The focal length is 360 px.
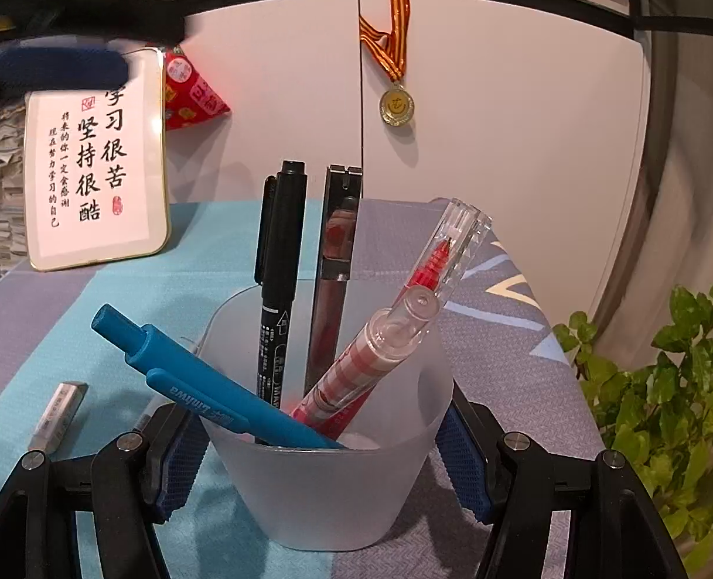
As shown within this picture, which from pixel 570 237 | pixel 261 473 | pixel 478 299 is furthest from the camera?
pixel 570 237

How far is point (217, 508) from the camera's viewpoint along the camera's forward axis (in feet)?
0.448

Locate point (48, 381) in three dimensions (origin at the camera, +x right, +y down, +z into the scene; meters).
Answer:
(-0.215, 0.069, 0.182)

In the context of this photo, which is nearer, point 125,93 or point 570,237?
point 125,93

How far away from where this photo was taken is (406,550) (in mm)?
124

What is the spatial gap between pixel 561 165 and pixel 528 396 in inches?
19.91

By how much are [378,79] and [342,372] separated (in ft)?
1.800

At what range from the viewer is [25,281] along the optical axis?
279 millimetres

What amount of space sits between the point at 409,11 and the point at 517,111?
23.5cm

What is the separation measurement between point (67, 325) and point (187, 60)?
464mm

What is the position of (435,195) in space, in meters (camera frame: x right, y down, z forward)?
(0.138, -0.160, 0.603)

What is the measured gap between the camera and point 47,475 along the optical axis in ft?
0.165

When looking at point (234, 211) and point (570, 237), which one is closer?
point (234, 211)

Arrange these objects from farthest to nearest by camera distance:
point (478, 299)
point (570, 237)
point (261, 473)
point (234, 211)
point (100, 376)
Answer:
point (570, 237) → point (234, 211) → point (478, 299) → point (100, 376) → point (261, 473)

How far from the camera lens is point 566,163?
0.530 m

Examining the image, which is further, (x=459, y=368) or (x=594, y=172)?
(x=594, y=172)

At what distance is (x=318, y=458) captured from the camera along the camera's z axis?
3.06 inches

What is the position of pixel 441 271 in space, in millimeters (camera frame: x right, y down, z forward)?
(20, -4, 85)

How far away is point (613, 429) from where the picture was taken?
308 mm

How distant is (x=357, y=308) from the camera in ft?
0.444

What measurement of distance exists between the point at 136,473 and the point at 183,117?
599mm

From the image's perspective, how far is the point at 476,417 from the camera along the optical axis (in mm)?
91

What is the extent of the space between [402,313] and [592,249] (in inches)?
28.03
